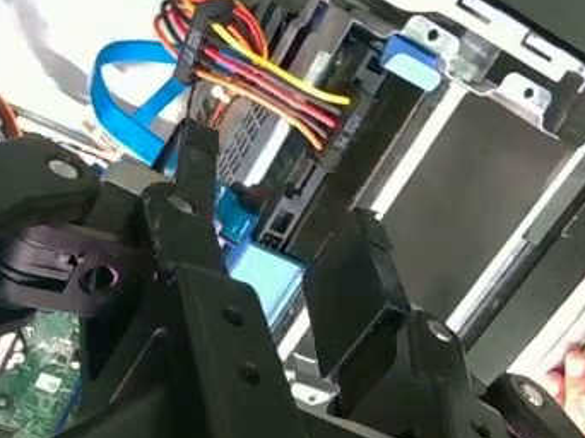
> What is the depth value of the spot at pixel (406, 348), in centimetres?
12.0 centimetres
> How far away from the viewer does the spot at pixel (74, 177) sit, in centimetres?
11.1 centimetres
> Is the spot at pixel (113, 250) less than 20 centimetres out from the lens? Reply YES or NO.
YES
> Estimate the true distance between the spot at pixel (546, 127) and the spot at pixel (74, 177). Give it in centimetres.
15.2 centimetres
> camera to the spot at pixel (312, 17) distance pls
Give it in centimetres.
23.4 centimetres
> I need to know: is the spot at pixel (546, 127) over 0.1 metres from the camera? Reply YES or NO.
YES
